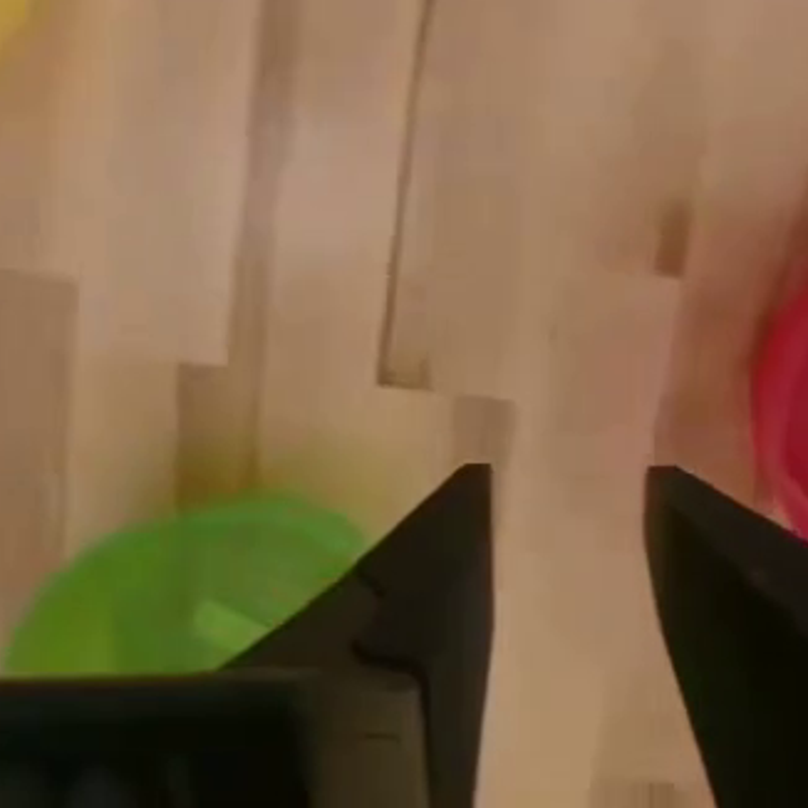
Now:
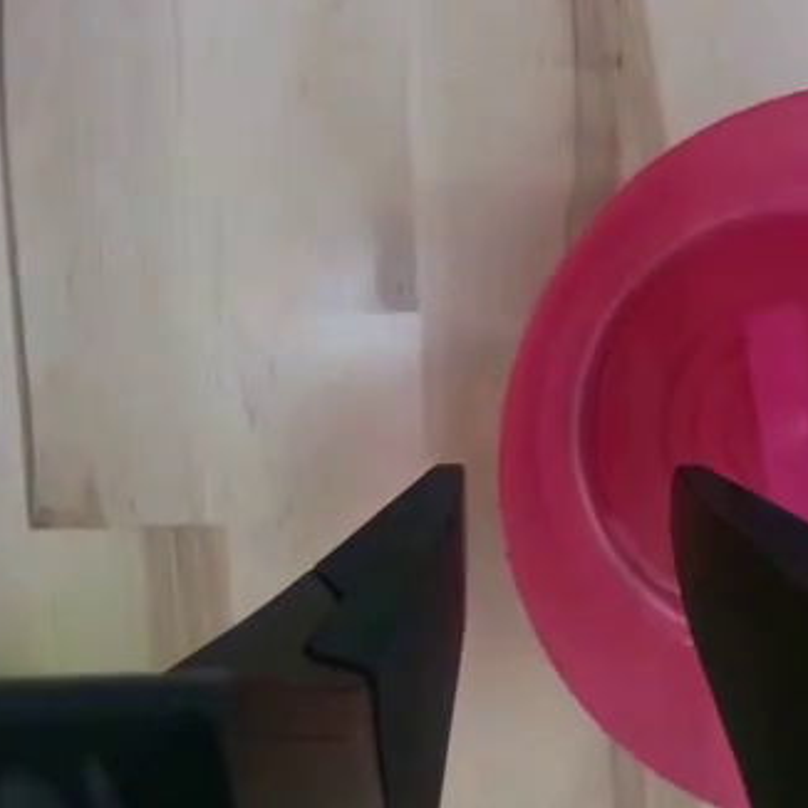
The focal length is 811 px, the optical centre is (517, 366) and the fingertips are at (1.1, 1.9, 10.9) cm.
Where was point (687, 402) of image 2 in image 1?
out of view
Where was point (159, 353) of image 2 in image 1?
[494, 277]
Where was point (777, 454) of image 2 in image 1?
out of view
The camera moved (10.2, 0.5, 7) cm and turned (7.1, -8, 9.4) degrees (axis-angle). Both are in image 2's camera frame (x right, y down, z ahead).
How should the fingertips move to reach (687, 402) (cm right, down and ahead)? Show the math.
In image 1: out of view, so can't triangulate
Depth ≈ 16.4 cm
Right of the camera = (x − centre x) × depth / focal length = (687 − 517) × 16.4 / 811 = 3.4 cm
Down from the camera = (y − centre y) × depth / focal length = (402 − 366) × 16.4 / 811 = 0.7 cm
Offset = (right, down, depth) − fingertips = (3.4, 0.7, 16.4) − (1.1, 1.9, 10.9) = (2.3, -1.2, 5.5) cm
Would closing now pinch that exact spot? no
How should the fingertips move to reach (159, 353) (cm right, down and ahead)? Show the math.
In image 1: (494, 277)
Lens distortion: small
With the camera's turn undone = (494, 277) rotated by (-7.1, 8, -9.4) degrees = (601, 373)
Parallax in x = 601 − 159 = 442 px
Pixels from centre = 601 − 517 = 84 px
Depth = (focal length × move right − pixels from centre × move ahead) / parallax = (811 × 10.2 − 84 × 7) / 442 = (8272.2 − 588) / 442 = 7684.2 / 442 = 17.4 cm
Right of the camera = (x − centre x) × depth / focal length = (159 − 517) × 17.4 / 811 = -7.7 cm
Down from the camera = (y − centre y) × depth / focal length = (353 − 366) × 17.4 / 811 = -0.3 cm
Offset = (right, down, depth) − fingertips = (-7.7, -0.3, 17.4) − (1.1, 1.9, 10.9) = (-8.8, -2.2, 6.5) cm
Would closing now pinch that exact spot? no
